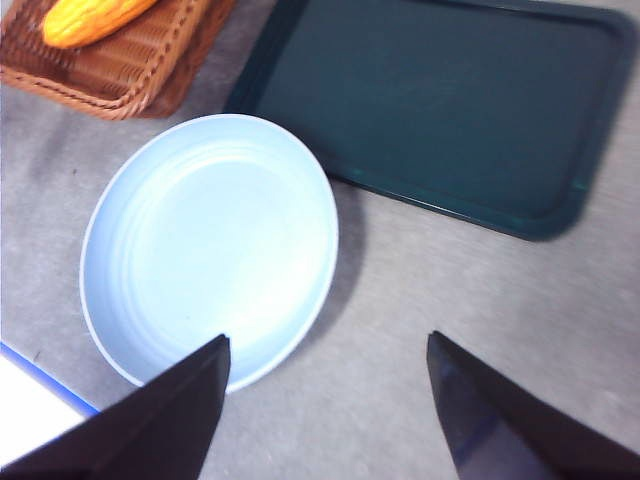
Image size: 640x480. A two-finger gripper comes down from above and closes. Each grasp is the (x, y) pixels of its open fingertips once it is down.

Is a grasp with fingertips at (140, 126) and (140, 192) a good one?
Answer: No

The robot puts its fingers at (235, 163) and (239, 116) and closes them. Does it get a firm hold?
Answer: Yes

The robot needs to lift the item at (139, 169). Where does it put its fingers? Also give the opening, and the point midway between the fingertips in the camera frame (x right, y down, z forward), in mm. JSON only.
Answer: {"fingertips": [[258, 166], [281, 122]], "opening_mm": 38, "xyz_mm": [-44, -71, 338]}

